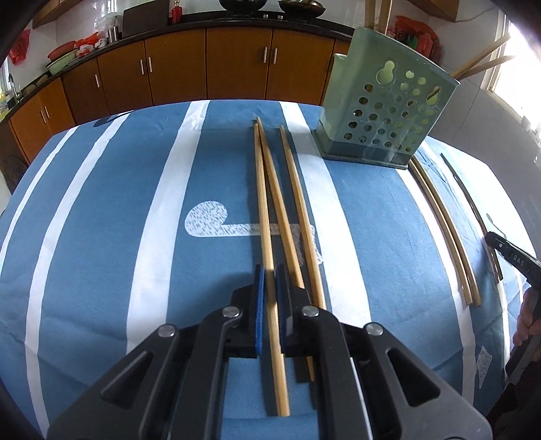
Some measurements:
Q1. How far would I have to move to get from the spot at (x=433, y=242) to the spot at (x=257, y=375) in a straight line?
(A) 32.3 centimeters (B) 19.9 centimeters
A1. B

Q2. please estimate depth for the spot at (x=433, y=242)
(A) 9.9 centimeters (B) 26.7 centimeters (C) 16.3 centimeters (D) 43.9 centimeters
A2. C

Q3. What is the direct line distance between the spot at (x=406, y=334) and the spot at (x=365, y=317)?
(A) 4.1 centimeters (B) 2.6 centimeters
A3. A

